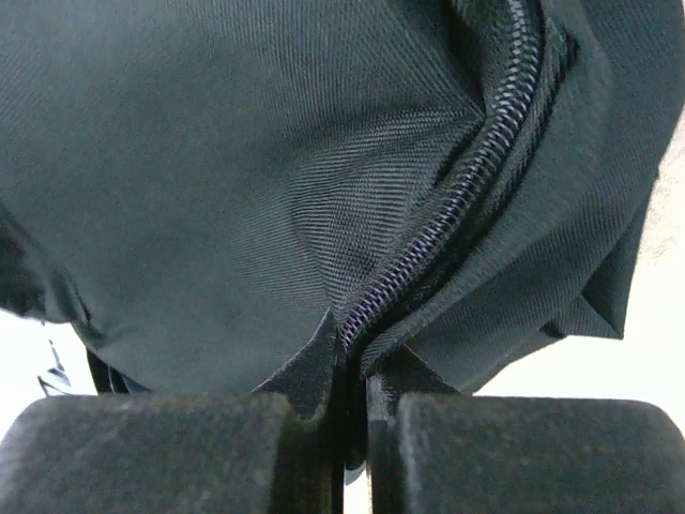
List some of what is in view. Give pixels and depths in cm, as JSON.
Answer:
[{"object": "zipper", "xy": [472, 182], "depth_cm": 10.0}]

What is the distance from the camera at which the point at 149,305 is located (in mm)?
236

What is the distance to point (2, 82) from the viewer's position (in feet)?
0.62

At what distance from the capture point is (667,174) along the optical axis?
0.482 ft

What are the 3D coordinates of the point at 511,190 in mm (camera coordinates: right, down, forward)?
(38, -15, 104)

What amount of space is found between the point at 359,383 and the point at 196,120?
4.69 inches

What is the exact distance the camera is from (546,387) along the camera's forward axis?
0.20 m

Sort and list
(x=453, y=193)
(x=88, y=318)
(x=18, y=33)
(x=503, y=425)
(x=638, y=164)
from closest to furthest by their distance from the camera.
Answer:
1. (x=503, y=425)
2. (x=453, y=193)
3. (x=638, y=164)
4. (x=18, y=33)
5. (x=88, y=318)

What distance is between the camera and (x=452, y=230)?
10.2cm

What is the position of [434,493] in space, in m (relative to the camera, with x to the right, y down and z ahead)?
(0.006, 0.016, 0.030)

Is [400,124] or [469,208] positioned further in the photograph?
[400,124]

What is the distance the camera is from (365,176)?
0.14 m

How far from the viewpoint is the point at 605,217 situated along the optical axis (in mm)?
128

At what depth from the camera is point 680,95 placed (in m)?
0.12

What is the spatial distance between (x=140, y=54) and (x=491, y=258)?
0.14 m

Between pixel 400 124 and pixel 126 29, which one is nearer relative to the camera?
pixel 400 124

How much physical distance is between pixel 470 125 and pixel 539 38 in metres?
0.03
